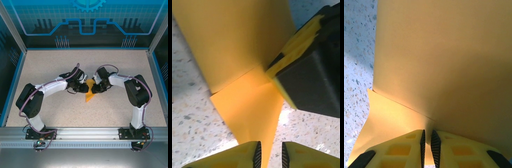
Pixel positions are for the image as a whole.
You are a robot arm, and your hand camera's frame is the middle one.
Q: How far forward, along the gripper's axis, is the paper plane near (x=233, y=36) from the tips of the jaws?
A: Around 0.080 m forward.
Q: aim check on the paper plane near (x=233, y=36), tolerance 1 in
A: No.
